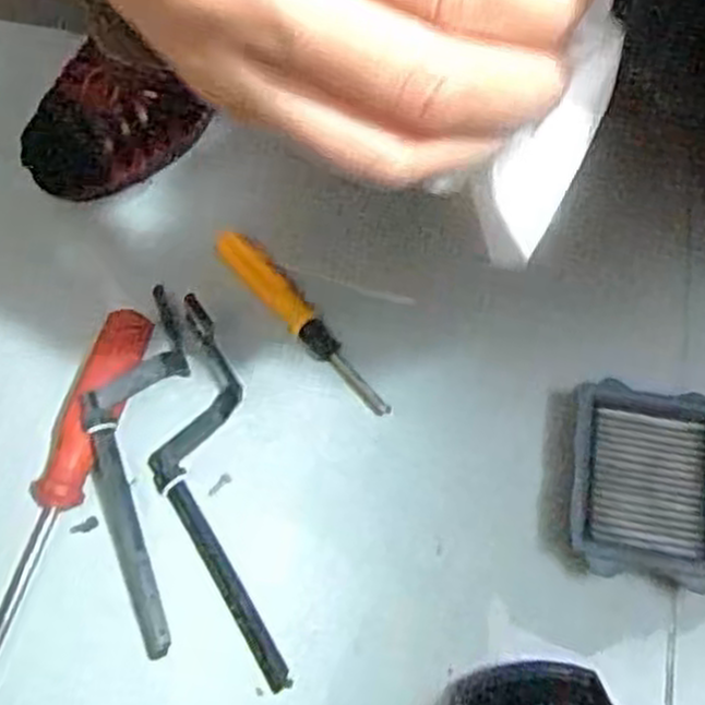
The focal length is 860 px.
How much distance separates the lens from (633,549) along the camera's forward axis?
0.39m

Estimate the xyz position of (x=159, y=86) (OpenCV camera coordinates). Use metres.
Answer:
(-0.111, -0.155, 0.490)

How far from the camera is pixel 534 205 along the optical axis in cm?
19.7

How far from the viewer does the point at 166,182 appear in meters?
0.51

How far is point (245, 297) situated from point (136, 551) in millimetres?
136

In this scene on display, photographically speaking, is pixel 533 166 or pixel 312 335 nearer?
pixel 533 166

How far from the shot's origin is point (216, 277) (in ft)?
1.57

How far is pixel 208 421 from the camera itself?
1.476 feet

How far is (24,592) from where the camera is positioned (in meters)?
0.43

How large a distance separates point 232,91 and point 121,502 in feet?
0.95

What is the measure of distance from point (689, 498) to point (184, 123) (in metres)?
0.34

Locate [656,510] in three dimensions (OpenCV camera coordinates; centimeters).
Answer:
(13.9, 7.0, 39.6)

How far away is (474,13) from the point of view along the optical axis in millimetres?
147

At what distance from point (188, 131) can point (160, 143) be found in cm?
1.9

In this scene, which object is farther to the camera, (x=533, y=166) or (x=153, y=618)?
(x=153, y=618)

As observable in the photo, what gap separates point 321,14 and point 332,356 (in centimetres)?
31.1

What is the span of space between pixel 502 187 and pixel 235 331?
0.29m

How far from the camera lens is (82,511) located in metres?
0.44

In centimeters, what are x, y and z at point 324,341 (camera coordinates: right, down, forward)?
(-1.4, -0.8, 45.8)

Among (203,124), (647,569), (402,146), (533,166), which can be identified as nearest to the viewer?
(402,146)

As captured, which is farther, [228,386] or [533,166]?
[228,386]

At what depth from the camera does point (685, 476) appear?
0.40 meters

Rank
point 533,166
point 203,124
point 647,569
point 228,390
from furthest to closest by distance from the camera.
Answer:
point 203,124 > point 228,390 > point 647,569 > point 533,166
